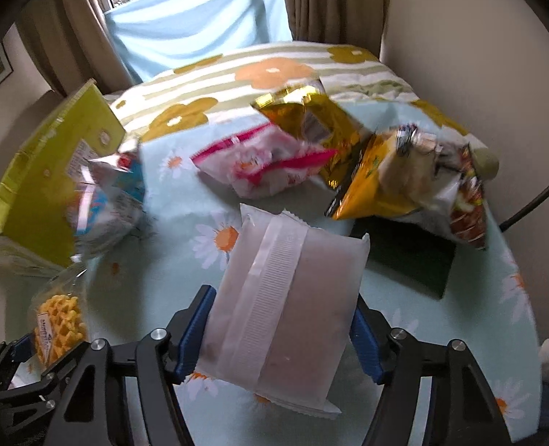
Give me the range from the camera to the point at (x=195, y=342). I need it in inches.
3.0 inches.
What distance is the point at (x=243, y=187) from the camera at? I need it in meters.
0.171 meters.
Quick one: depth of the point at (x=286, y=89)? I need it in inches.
7.8 inches.
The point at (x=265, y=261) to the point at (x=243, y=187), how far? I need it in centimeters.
9.2 centimeters.
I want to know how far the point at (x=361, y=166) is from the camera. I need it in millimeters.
172 millimeters.
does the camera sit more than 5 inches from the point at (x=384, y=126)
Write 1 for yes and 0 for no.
1
